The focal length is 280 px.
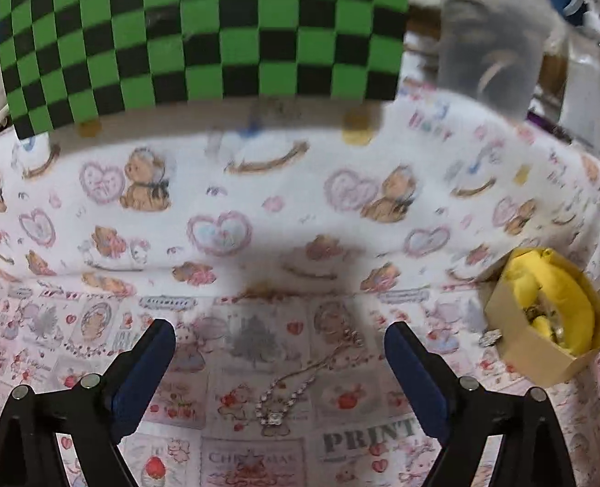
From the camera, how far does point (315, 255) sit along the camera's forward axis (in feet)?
0.57

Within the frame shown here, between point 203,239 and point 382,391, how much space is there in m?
0.14

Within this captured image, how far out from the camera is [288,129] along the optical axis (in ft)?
0.40

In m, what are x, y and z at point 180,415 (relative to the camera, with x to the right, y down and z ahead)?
(-0.064, 0.096, 0.124)

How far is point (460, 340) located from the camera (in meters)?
0.18

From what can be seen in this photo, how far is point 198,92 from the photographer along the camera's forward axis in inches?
3.43

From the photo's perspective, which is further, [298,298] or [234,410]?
[298,298]

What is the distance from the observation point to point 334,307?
0.637ft

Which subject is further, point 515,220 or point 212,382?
point 515,220

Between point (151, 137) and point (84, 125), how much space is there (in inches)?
1.56

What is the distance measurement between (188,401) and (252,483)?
0.195 ft

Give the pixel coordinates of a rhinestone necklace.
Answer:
(295, 386)

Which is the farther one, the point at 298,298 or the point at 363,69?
the point at 298,298

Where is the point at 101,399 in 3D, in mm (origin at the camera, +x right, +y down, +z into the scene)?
(-56, 45, 56)

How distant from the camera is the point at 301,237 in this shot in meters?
0.16

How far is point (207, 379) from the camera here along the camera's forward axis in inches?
5.72

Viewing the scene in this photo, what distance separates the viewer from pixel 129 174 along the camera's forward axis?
4.76 inches

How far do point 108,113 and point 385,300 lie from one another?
203mm
